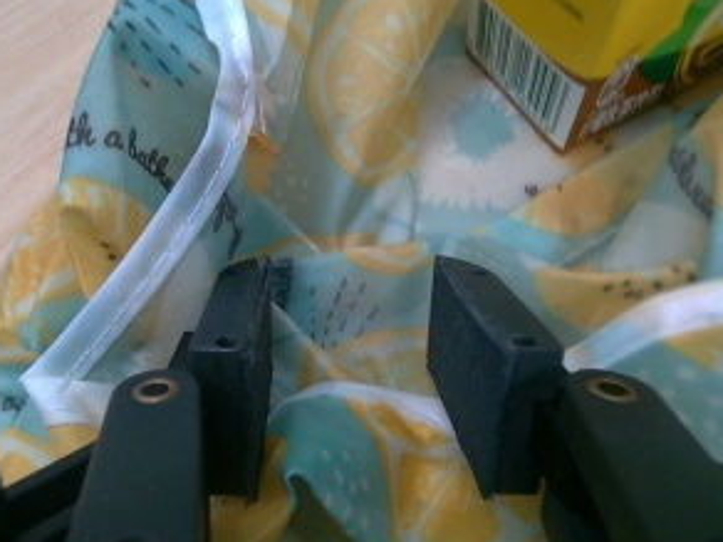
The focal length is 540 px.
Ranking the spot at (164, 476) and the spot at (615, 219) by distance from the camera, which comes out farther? the spot at (615, 219)
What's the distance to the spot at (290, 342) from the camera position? 0.101 m
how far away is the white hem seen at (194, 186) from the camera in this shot 0.085 m
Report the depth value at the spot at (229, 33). 0.108 m
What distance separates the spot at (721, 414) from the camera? 0.089 m
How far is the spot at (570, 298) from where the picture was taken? 0.100 m
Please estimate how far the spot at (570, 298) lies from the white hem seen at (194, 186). 0.068 m
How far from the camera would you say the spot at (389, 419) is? 0.091 m
